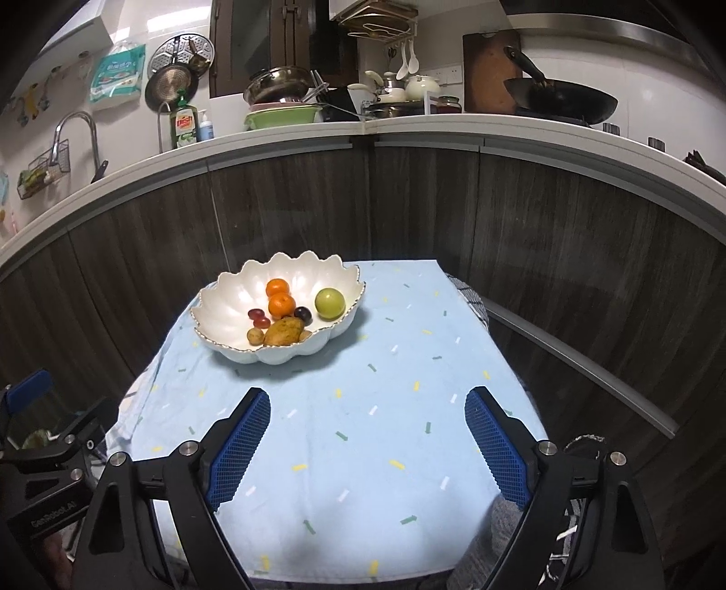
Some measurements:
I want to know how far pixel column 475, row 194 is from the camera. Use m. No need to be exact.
Pixel column 475, row 194 appears at a camera distance of 0.49 m.

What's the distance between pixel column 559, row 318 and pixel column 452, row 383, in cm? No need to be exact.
Taking depth into account, pixel column 559, row 318 and pixel column 452, row 383 are 28 cm apart.

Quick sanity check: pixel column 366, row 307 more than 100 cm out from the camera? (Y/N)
N

